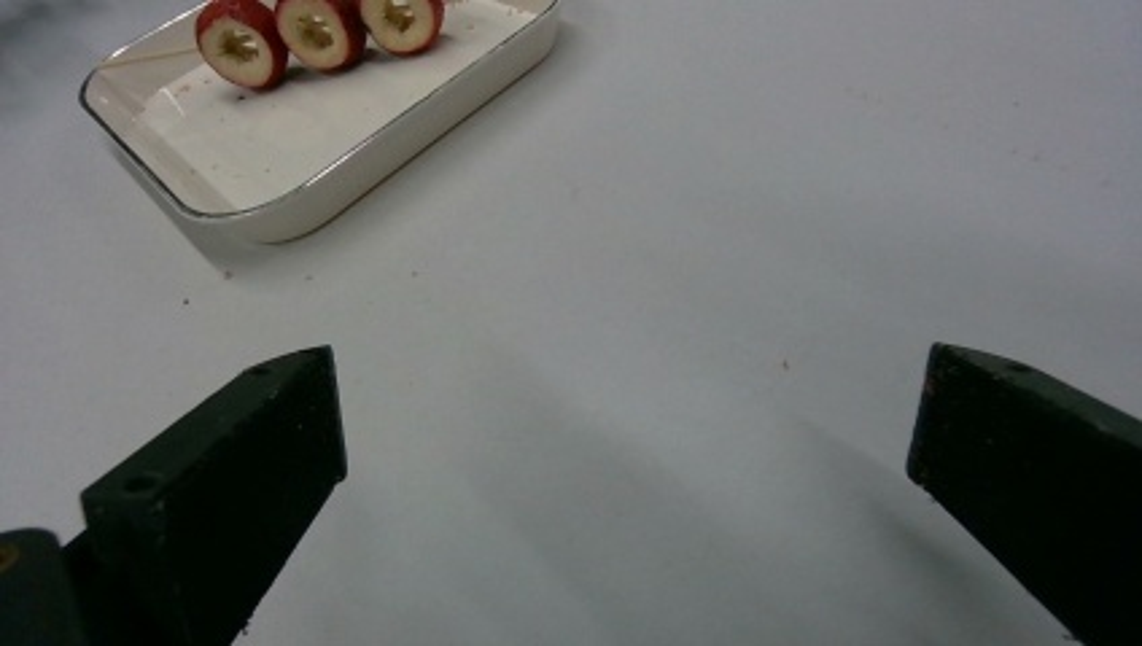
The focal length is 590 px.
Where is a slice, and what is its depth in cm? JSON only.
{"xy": [243, 49], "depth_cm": 21.4}
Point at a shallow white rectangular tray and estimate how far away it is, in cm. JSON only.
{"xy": [259, 160], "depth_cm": 20.0}
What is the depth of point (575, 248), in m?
0.155
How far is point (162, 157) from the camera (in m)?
0.213
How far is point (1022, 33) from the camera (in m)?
0.173
